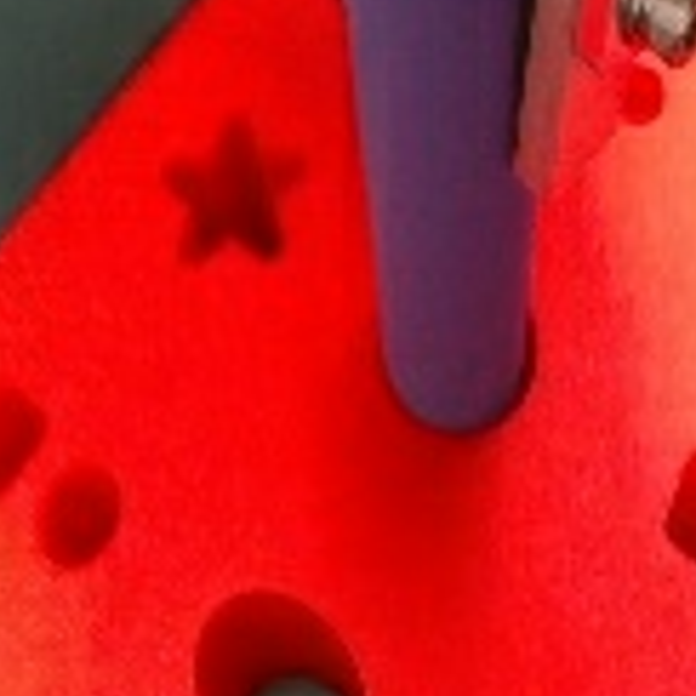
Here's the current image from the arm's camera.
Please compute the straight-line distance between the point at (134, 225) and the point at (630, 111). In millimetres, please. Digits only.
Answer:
134
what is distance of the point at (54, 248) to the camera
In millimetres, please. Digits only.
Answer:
228
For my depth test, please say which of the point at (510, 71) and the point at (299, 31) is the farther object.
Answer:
point at (299, 31)
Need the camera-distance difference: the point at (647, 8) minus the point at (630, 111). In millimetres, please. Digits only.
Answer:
-135
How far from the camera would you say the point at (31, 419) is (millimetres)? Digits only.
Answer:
222
